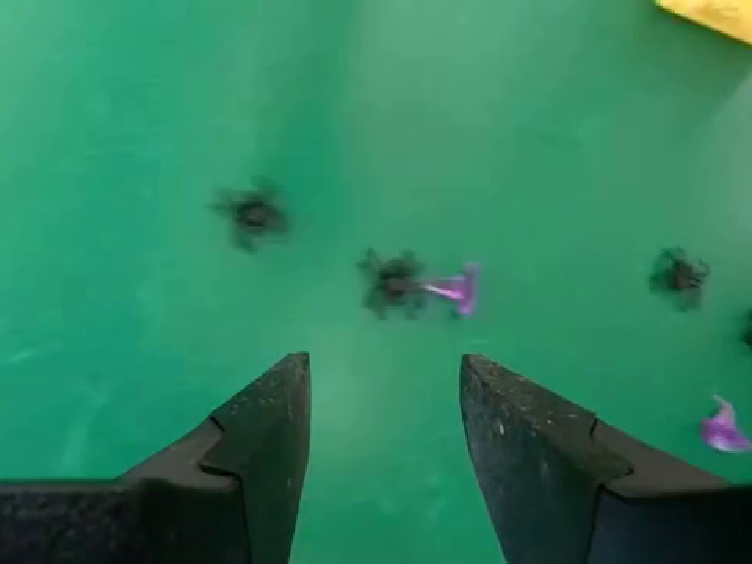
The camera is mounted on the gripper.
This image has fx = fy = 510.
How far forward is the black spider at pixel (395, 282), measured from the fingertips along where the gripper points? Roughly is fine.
About 12 cm

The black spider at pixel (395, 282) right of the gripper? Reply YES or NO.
YES

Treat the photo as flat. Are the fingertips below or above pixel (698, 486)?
Above

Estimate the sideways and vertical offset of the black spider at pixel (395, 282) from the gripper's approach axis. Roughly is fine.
1 cm to the right, 2 cm down

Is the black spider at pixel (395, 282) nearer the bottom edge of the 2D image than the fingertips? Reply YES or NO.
NO

